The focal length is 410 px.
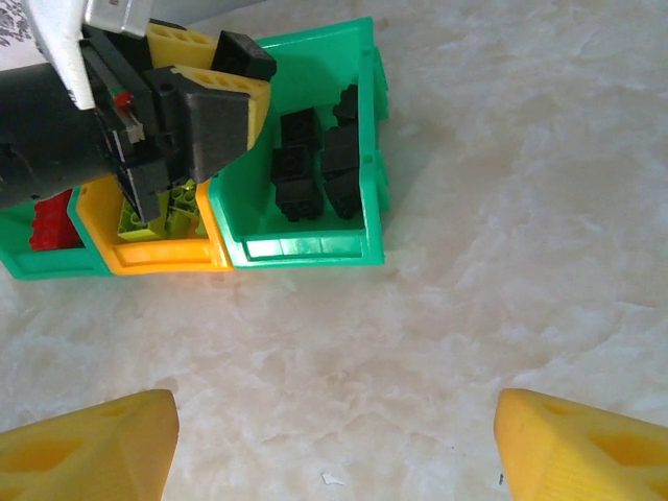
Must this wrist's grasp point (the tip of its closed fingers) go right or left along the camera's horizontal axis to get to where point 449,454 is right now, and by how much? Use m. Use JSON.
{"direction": "right", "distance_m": 0.076}

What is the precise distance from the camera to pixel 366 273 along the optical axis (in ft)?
1.075

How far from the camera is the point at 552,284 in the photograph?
0.286 m

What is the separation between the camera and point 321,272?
1.112 ft

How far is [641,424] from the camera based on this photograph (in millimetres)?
72

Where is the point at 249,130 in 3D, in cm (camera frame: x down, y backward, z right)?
(-7.0, -23.1, -4.7)

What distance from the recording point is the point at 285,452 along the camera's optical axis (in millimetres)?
301

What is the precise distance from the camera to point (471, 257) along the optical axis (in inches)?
12.13

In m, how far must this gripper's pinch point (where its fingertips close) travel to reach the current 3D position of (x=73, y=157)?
0.173

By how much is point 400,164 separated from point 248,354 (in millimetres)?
203

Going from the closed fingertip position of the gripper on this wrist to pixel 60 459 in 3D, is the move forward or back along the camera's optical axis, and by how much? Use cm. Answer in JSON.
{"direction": "back", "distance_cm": 2.3}

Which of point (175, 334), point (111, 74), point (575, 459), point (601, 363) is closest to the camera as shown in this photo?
point (575, 459)

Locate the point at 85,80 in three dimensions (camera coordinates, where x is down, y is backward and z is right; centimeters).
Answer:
(-7.6, -17.7, -10.9)

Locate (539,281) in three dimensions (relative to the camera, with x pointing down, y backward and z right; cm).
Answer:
(1.9, -28.9, 14.5)

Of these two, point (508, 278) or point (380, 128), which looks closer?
point (508, 278)

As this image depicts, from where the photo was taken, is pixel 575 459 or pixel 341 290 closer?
pixel 575 459

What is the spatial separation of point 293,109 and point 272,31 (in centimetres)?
12.1

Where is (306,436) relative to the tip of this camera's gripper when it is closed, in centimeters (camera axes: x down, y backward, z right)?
(9.8, -20.7, -2.1)

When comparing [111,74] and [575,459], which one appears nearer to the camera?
[575,459]

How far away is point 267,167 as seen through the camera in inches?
14.54

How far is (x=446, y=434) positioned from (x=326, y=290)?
0.447 ft

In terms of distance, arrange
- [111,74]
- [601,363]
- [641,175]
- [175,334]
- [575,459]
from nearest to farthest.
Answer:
[575,459] < [111,74] < [601,363] < [641,175] < [175,334]

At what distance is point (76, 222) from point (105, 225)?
22mm

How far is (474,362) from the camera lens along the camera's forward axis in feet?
0.932

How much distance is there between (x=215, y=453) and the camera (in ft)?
1.037

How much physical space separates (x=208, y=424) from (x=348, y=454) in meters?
0.116

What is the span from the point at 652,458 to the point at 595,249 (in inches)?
10.08
